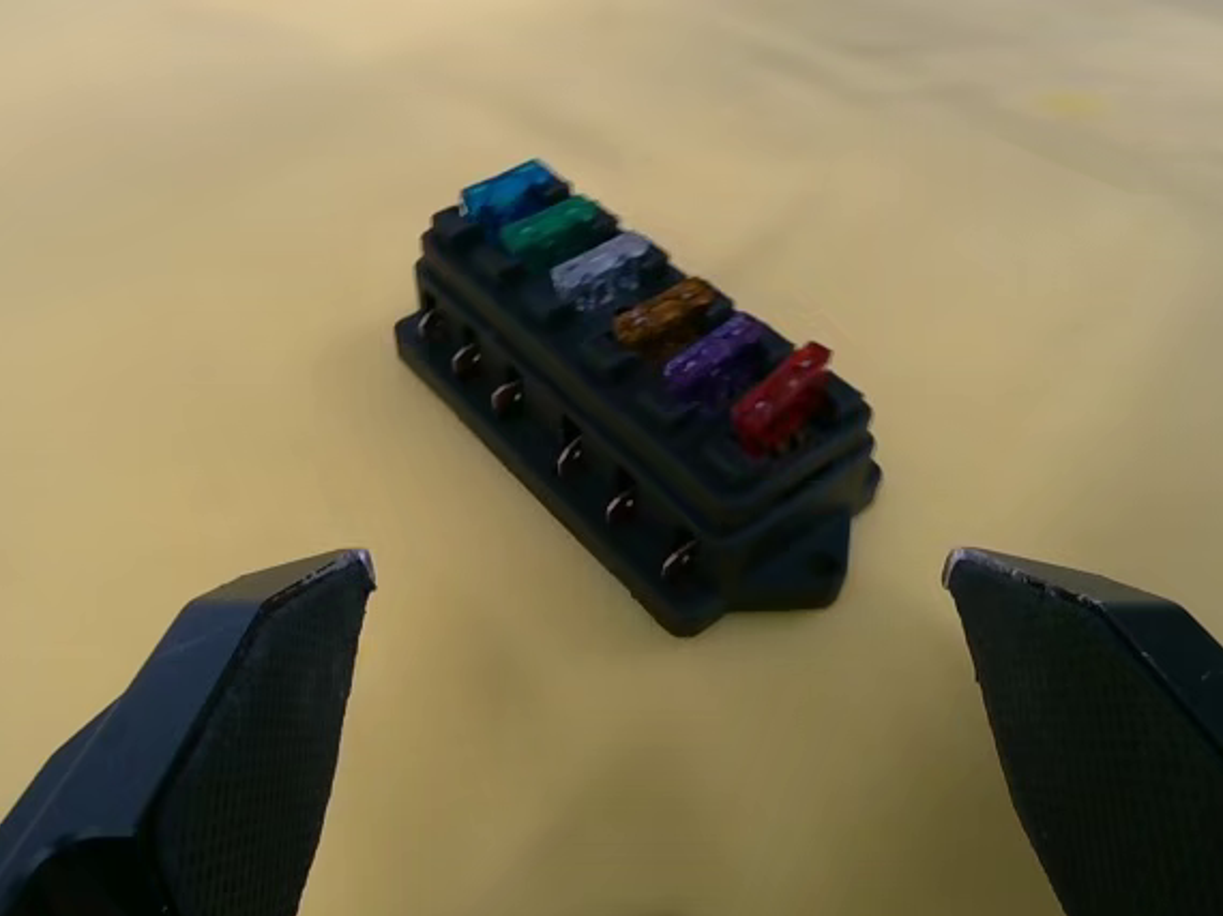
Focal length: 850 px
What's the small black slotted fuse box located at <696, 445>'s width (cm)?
5.0
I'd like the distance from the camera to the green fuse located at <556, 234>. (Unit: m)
0.163
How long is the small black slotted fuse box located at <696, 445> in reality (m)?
0.104
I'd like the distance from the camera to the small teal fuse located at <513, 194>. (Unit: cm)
16.9
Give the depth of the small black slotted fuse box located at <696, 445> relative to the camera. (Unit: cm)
13.7
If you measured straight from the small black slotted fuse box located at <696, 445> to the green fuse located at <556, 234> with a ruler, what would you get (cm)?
5.5
